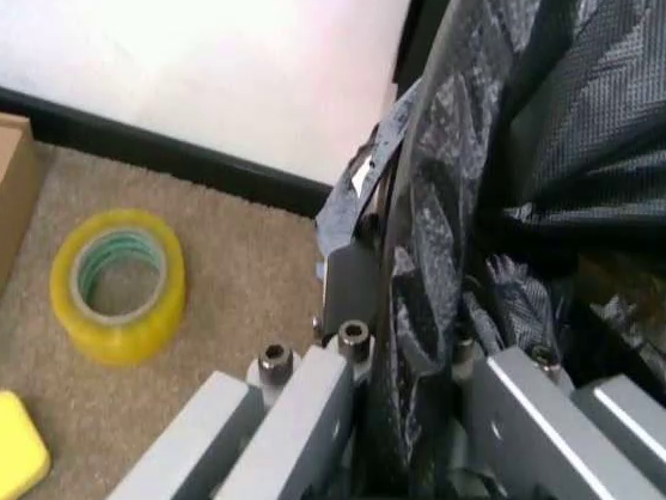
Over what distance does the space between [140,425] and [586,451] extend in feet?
1.348

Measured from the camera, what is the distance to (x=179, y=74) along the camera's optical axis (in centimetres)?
41.3

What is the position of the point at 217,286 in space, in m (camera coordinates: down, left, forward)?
(0.032, 0.137, 0.466)

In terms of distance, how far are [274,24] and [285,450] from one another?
355 mm

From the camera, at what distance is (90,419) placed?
37.8 centimetres

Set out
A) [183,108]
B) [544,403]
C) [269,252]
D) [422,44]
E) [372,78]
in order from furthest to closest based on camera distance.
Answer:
[269,252] > [183,108] > [372,78] > [422,44] > [544,403]

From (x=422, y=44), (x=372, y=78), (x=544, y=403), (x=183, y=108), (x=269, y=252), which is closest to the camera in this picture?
(x=544, y=403)

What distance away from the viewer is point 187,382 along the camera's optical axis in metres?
0.413

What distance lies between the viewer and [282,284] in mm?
489

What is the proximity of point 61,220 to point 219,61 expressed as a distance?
0.233m

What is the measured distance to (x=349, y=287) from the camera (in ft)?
0.384

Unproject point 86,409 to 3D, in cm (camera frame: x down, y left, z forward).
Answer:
(11.5, 23.6, 38.0)

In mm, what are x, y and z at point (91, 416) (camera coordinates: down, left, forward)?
(119, 230, 379)

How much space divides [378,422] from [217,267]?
0.416 m

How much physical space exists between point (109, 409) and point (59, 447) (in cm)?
4.3

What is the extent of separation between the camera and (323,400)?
78 mm

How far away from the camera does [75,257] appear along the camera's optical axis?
1.295 feet

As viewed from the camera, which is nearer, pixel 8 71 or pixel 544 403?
pixel 544 403

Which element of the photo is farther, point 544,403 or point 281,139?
point 281,139

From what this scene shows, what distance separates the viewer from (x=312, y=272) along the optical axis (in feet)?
1.662

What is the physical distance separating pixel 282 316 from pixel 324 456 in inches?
15.71

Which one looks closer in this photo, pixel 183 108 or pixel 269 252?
pixel 183 108

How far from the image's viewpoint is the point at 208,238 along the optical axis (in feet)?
1.603
